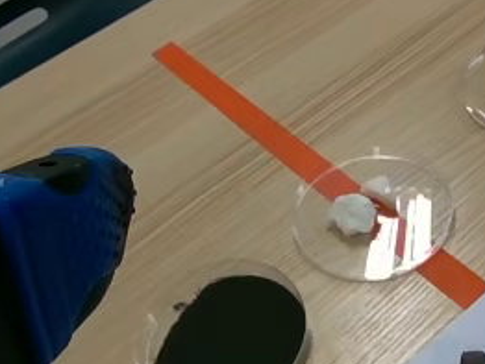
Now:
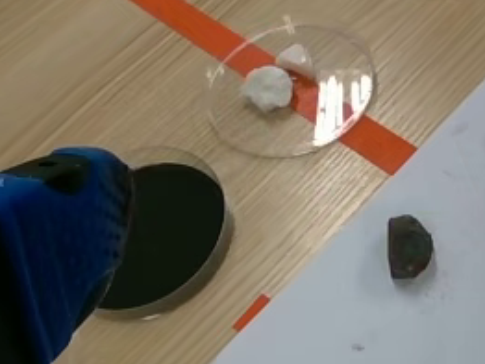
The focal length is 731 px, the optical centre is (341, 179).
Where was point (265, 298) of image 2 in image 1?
out of view
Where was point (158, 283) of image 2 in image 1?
out of view
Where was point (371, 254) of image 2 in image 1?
out of view
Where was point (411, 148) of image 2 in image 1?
out of view
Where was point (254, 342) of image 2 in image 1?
out of view
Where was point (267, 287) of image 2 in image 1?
out of view
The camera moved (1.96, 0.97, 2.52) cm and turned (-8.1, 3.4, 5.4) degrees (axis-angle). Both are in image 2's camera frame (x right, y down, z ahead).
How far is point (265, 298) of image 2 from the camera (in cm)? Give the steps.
In image 1: out of view, so can't triangulate
Depth ≈ 32.6 cm
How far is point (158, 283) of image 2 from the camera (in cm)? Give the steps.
In image 1: out of view, so can't triangulate
Depth ≈ 33.1 cm
